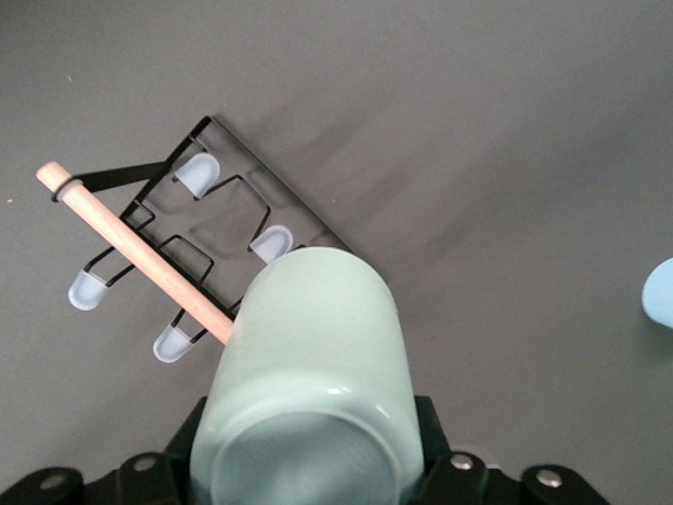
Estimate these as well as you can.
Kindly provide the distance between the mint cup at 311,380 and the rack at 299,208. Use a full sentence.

As the crow flies, the mint cup at 311,380 to the rack at 299,208 is 33.8 cm.

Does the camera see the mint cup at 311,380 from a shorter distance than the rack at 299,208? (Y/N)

Y.

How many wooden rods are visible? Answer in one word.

One

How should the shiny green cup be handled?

Gently, with a steady grip

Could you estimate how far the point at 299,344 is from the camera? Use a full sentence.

In camera coordinates, the point at 299,344 has a depth of 11.7 cm.

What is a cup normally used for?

Holding drinks

